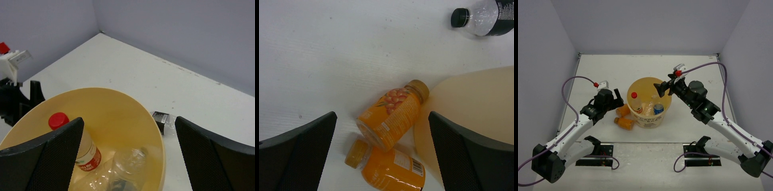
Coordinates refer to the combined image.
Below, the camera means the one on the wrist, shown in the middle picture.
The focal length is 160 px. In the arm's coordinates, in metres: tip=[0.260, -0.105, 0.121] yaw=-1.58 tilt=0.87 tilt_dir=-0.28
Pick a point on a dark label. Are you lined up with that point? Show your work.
Dark label: pixel (503, 19)
Going straight down, the gripper lands at: (369, 115)
Offset right in the image ≈ 0.229 m
Offset up in the image ≈ 0.155 m
Image right, in the arm's axes = (cos(yaw), sin(yaw)) = (cos(-1.58), sin(-1.58)) = (-0.009, -1.000)
Image up, in the arm's axes = (-sin(yaw), cos(yaw)) = (1.000, -0.009)
Move = offset right × image right + offset up × image up = 0.229 × (-0.009, -1.000) + 0.155 × (1.000, -0.009) = (0.153, -0.230) m
New position = tip + move = (0.260, -0.105) + (0.153, -0.230) = (0.413, -0.335) m
Distance to move = √(0.153² + (-0.230)²) = 0.276 m
Lined up (within 0.02 m)? 0.276 ≥ 0.02, so no
